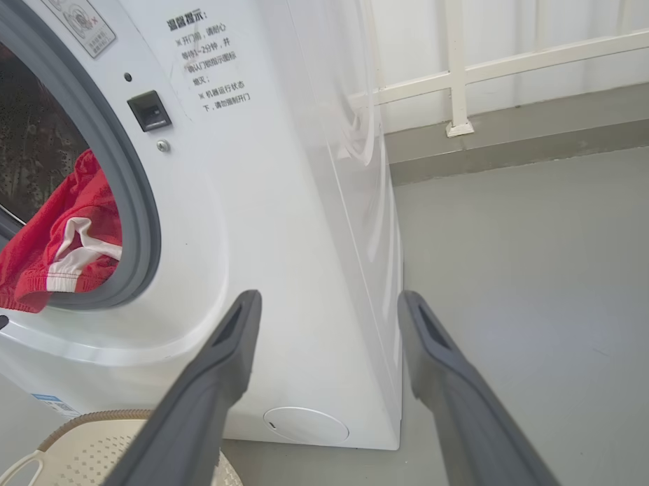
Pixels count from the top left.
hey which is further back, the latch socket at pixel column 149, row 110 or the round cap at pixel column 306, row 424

round cap

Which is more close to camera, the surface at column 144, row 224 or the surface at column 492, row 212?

surface at column 144, row 224

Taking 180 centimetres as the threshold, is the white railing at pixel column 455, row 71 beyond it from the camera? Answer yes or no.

no

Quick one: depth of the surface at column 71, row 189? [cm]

35.1

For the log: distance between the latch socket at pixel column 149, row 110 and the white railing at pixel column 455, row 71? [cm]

77.4

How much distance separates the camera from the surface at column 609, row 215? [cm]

61.8

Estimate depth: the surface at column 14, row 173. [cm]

44.5

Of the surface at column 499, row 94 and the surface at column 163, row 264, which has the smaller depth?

surface at column 163, row 264

